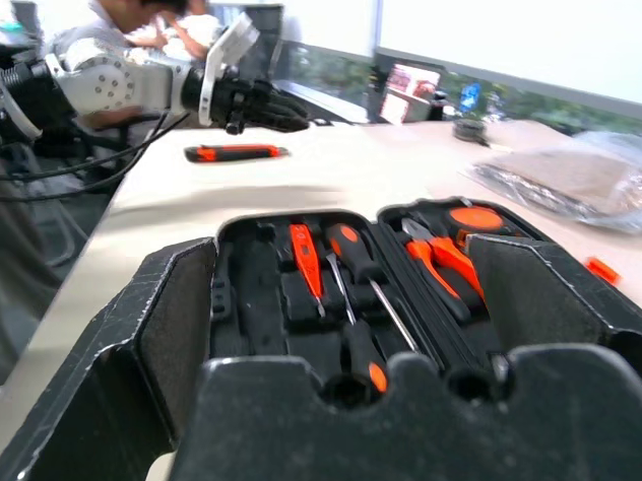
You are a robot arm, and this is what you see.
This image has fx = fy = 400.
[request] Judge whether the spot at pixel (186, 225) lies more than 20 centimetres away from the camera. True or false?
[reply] true
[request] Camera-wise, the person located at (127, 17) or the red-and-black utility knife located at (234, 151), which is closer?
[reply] red-and-black utility knife
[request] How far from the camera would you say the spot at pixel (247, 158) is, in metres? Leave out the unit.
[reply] 0.608
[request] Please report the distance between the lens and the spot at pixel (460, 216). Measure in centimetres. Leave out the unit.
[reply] 38.5
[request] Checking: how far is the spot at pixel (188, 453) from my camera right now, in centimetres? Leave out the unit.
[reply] 4.0
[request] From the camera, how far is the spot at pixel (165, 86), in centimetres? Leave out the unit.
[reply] 39.6
